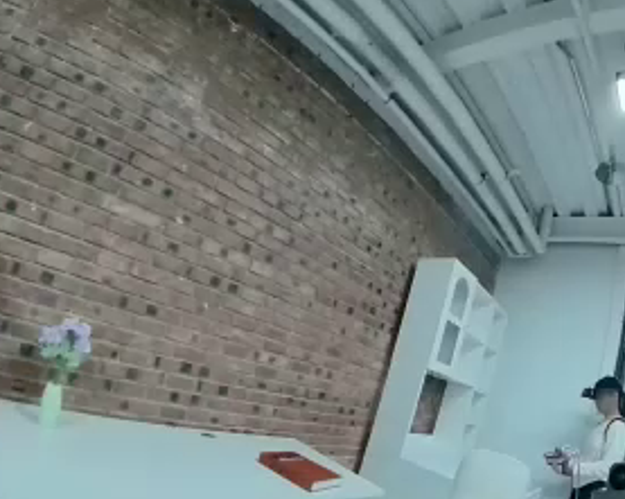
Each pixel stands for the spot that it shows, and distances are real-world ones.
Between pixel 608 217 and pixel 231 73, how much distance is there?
126.69 inches

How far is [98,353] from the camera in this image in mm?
1137

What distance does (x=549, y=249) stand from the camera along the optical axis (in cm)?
292.5

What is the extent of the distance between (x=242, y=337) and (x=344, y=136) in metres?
1.231

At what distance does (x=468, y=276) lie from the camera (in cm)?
209.8

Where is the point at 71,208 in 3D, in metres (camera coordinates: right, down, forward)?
(-0.847, -0.185, 1.148)

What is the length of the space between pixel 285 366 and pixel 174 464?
801 mm

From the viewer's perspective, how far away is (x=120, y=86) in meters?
1.281

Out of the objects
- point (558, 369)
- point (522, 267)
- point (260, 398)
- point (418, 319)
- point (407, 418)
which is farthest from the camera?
point (522, 267)

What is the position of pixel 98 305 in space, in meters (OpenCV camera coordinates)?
(-0.782, 0.163, 1.164)

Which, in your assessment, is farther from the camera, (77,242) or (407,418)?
(407,418)

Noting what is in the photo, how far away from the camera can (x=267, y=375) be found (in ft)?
5.116

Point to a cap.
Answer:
(608,387)

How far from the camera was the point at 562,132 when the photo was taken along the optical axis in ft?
6.908

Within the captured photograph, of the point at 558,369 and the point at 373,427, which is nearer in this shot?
the point at 373,427

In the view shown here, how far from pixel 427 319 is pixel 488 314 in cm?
73.2

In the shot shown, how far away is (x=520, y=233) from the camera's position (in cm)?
276.1

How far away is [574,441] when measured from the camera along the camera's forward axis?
190.1 centimetres
